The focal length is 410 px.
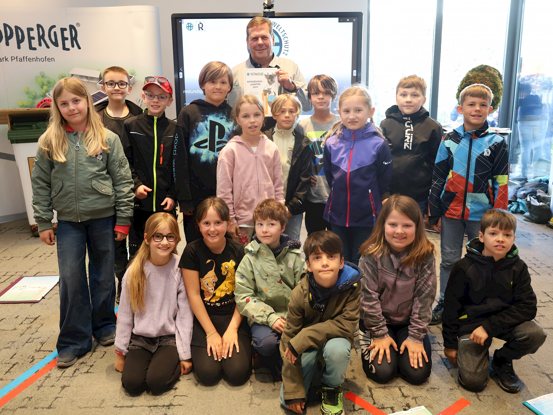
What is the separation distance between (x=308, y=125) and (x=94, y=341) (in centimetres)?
166

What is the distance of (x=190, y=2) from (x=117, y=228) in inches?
155

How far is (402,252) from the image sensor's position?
180 cm

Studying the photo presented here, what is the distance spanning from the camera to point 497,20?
531 centimetres

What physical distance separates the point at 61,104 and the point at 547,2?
5275 millimetres

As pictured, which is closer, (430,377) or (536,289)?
(430,377)

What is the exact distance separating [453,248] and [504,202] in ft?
1.10

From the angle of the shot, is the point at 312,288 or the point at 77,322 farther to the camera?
the point at 77,322

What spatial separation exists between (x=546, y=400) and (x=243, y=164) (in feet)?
5.30

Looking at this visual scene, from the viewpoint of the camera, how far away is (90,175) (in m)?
1.83

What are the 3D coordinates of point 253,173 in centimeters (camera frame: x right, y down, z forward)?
(-12, -17, 210)

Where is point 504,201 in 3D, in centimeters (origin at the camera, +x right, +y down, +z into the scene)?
(113, -3, 208)

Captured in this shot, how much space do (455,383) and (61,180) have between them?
1.90 metres

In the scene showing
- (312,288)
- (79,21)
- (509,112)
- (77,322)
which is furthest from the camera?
(509,112)

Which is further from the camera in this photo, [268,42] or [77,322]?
[268,42]

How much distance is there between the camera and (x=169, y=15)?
16.3 ft

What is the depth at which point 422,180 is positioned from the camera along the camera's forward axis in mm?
2406

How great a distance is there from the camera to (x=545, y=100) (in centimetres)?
486

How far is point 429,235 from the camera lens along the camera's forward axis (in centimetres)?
397

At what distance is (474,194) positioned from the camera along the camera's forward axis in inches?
83.1

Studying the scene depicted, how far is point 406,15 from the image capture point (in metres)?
5.25

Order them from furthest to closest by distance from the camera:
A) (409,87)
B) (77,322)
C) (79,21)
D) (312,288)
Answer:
(79,21)
(409,87)
(77,322)
(312,288)

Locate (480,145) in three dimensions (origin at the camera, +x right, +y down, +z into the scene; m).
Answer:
(1.02, -0.31, 2.10)
